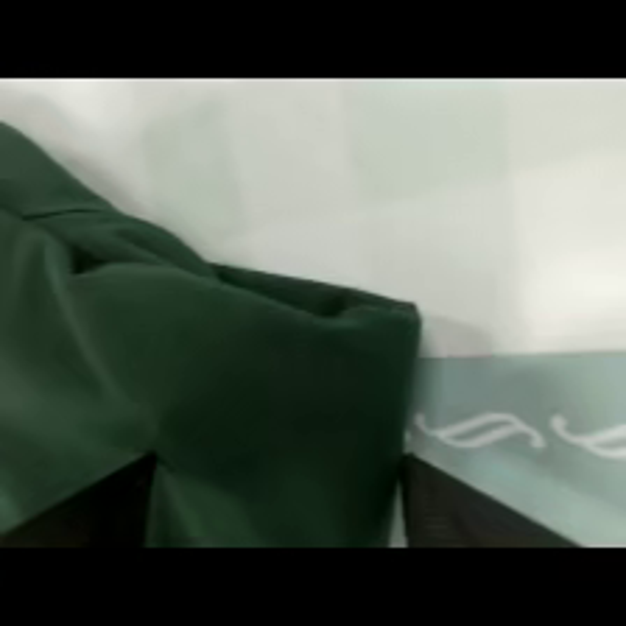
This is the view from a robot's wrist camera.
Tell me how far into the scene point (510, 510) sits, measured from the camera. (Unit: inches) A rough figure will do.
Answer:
About 6 inches
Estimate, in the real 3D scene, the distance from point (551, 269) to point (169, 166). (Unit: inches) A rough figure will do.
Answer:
About 5 inches
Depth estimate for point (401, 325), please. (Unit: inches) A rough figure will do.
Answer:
About 7 inches
